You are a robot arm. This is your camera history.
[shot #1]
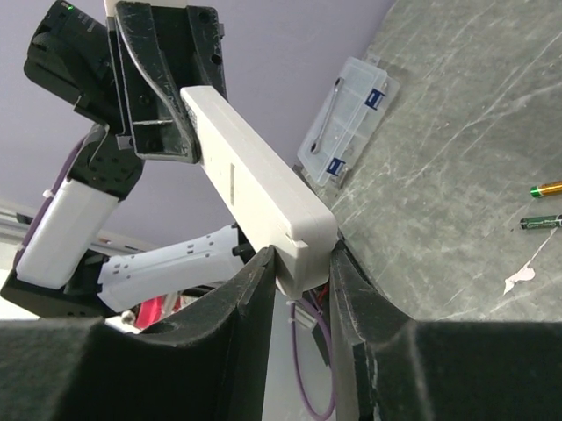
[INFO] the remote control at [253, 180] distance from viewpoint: 6.0 inches
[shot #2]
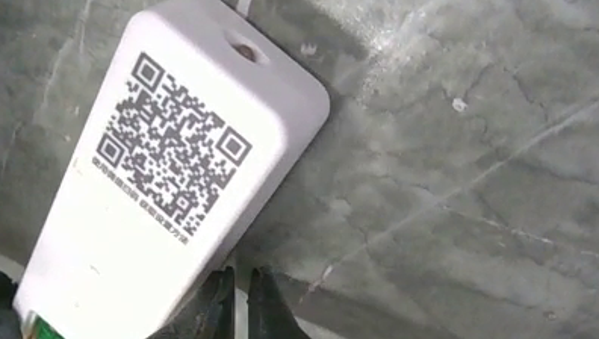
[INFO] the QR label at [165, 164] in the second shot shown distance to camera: 4.7 inches
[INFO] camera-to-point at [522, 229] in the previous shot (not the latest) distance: 12.7 inches
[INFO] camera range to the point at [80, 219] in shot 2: 5.3 inches
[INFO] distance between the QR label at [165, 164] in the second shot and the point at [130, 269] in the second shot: 1.1 inches
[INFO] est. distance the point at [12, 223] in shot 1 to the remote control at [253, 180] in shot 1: 30.0 inches
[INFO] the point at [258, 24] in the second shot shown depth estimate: 4.9 inches
